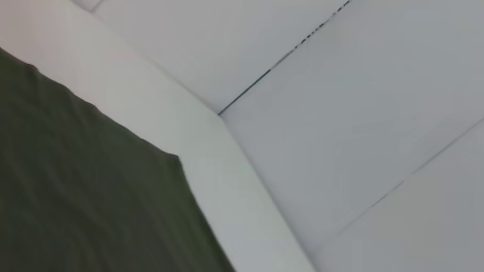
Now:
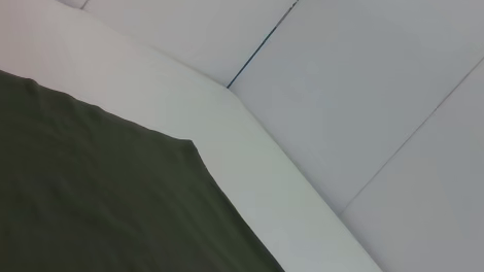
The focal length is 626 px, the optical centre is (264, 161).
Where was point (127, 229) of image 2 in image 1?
[105, 227]
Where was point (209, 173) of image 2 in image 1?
[191, 191]
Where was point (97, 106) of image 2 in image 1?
[93, 105]
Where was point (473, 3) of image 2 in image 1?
[469, 73]
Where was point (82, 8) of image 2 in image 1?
[92, 12]
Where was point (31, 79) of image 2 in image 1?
[33, 66]
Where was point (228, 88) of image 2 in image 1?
[219, 115]
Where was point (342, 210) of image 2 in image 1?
[313, 253]
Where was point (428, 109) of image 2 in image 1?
[412, 167]
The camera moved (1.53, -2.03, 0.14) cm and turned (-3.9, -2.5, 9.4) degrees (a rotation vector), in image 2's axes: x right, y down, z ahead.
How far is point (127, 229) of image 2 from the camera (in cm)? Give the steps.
Same point in image 1: (105, 227)
Lens distortion: small
Without the rotation = (105, 227) rotated by (3.9, 2.5, -9.4) degrees = (144, 206)
Disparity in y = 206 - 229 = -23 px
Pixels from centre = 206 - 161 = 45 px
Depth = (focal length * move down - pixels from centre * move ahead) / disparity = (626 * (-2.03) - 45 * 0.14) / (-23) = (-1270.78 - 6.3) / (-23) = -1277.08 / (-23) = 55.5 cm
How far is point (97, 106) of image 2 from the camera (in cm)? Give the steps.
Same point in image 1: (93, 105)
Lens distortion: small
Without the rotation = (93, 105) rotated by (3.9, 2.5, -9.4) degrees = (111, 89)
Disparity in y = 89 - 106 = -17 px
Pixels from centre = 89 - 161 = -72 px
Depth = (focal length * move down - pixels from centre * move ahead) / disparity = (626 * (-2.03) - (-72) * 0.14) / (-17) = (-1270.78 - (-10.08)) / (-17) = -1260.7 / (-17) = 74.2 cm
